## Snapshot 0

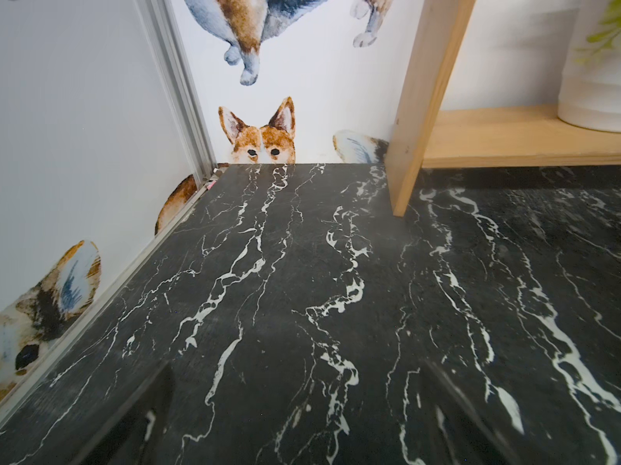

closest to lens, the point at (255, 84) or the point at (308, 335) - the point at (308, 335)
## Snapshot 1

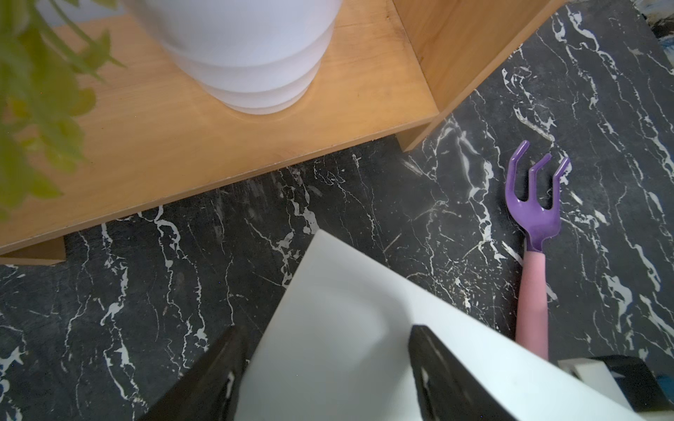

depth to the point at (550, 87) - 292 mm
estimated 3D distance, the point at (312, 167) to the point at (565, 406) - 219 mm
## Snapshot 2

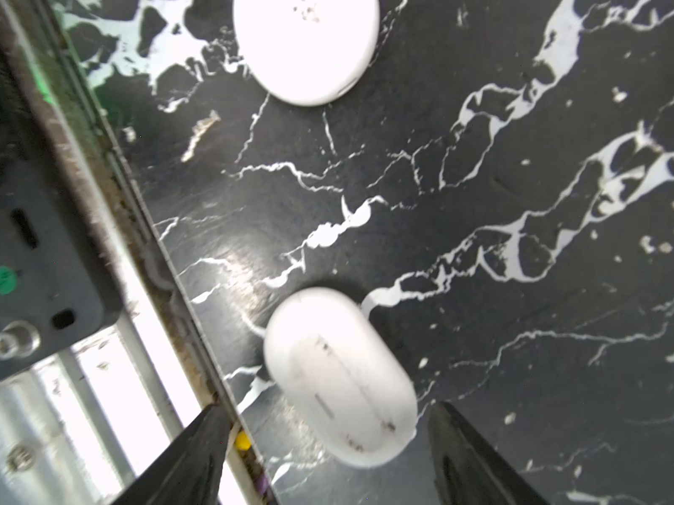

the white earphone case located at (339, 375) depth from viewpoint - 97 mm
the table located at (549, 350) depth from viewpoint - 121 mm
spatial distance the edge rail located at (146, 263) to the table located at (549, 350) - 173 mm
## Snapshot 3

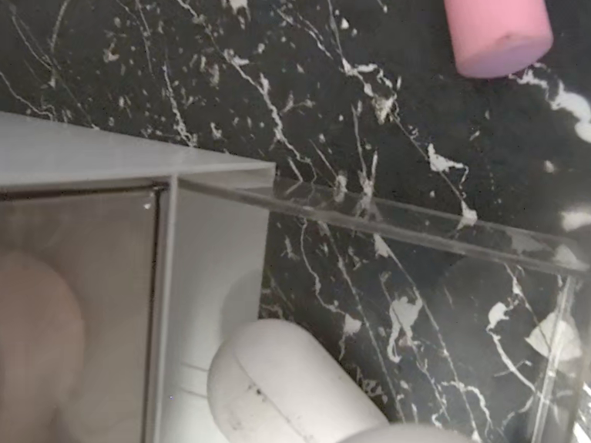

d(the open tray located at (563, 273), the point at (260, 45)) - 116 mm
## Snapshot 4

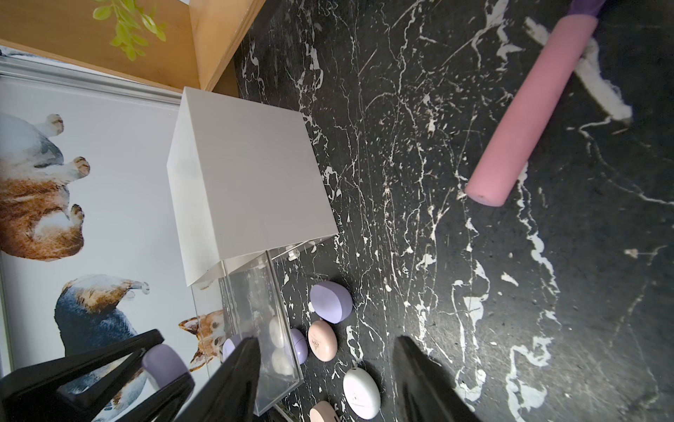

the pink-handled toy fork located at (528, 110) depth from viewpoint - 142 mm
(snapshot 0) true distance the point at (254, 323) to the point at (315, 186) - 235 mm
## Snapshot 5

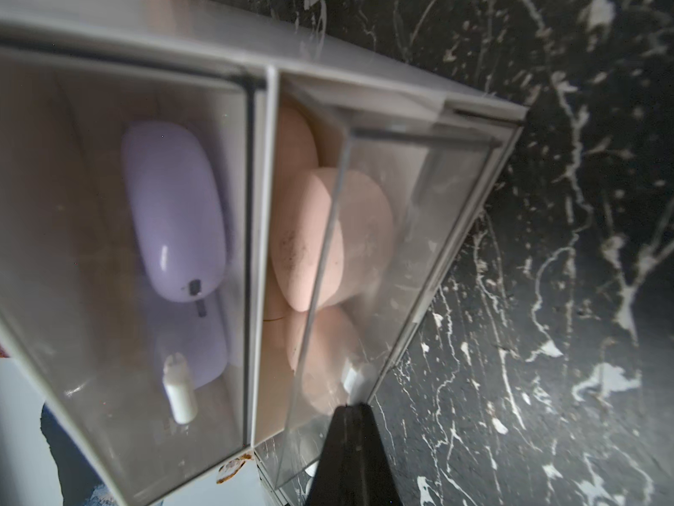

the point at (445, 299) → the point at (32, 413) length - 747 mm
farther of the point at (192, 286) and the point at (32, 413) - the point at (32, 413)
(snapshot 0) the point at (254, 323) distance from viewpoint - 232 mm
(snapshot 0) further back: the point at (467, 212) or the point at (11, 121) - the point at (467, 212)
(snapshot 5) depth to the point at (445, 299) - 147 mm
